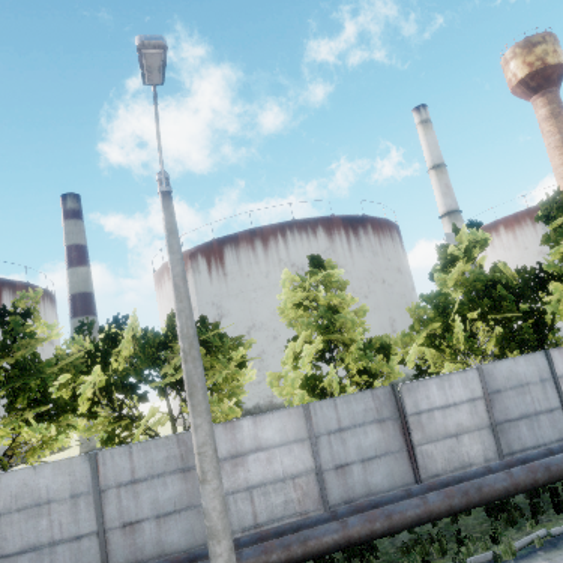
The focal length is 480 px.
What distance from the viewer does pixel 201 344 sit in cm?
1713

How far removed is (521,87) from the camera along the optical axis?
66.3 metres

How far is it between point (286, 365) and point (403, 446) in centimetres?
499

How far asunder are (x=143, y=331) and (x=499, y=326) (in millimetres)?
14551

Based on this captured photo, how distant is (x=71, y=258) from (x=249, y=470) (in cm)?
6606

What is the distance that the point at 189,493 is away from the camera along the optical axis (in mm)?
12670

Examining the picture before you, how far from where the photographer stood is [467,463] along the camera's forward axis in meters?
14.7

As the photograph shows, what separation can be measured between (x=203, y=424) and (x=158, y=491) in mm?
5274

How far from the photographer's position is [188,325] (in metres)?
8.90

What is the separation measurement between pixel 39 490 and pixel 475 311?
644 inches

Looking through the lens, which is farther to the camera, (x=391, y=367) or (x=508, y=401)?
(x=391, y=367)

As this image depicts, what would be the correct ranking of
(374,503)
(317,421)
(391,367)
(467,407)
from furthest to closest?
(391,367)
(467,407)
(317,421)
(374,503)

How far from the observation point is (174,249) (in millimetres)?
9205

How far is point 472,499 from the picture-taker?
1132cm

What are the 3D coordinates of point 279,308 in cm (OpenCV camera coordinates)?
(-6, 107, 1832)

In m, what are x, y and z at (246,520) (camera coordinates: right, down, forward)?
(-0.92, 6.38, 12.92)

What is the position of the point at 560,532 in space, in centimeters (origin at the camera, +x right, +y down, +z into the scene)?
(625, 564, 1085)

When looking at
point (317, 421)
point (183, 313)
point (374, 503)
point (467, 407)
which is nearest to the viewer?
point (183, 313)

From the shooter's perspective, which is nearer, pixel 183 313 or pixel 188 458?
pixel 183 313

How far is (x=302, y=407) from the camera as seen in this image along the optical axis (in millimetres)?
13975

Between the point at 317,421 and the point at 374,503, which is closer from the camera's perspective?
the point at 374,503

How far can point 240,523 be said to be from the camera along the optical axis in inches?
507

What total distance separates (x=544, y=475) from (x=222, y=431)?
822cm
